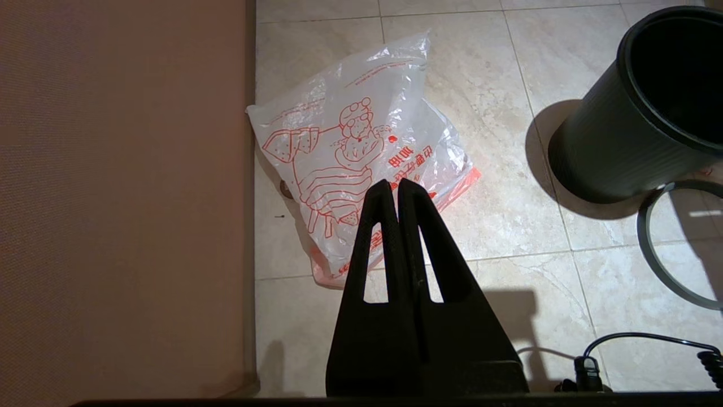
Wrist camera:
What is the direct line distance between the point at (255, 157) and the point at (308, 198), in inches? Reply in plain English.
The point at (308, 198) lies at a distance from the point at (255, 157) of about 8.0 in.

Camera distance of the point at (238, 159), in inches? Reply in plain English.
The range from the camera to the point at (238, 159) is 24.9 in.

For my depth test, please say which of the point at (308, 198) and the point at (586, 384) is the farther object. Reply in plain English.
For the point at (308, 198) versus the point at (586, 384), the deeper object is the point at (308, 198).

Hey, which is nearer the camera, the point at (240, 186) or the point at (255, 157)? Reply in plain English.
Between the point at (240, 186) and the point at (255, 157), the one that comes first in depth is the point at (240, 186).

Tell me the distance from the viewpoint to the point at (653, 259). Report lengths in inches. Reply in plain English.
The point at (653, 259) sits 27.3 in from the camera.

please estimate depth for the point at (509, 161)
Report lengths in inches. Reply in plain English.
The point at (509, 161) has a depth from the camera of 30.0 in.

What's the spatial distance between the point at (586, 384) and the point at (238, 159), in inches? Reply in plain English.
The distance from the point at (586, 384) to the point at (238, 159) is 23.8 in.

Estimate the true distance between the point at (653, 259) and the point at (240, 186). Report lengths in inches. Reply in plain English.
The estimated distance from the point at (240, 186) to the point at (653, 259) is 30.8 in.

